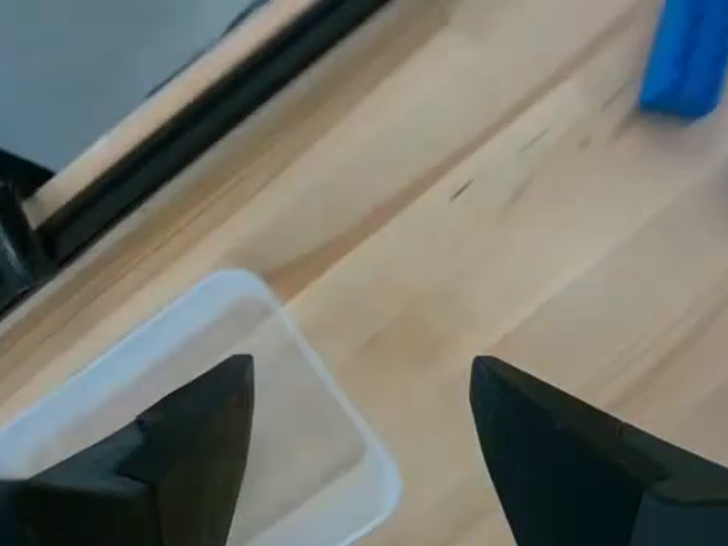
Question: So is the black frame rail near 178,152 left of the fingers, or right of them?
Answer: Left

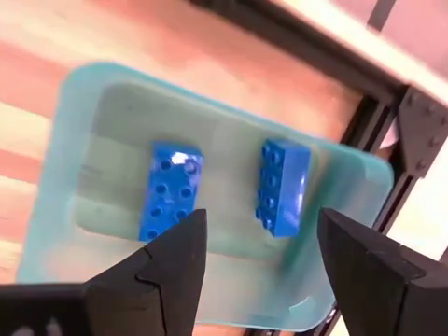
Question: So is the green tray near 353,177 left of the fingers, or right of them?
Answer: Right

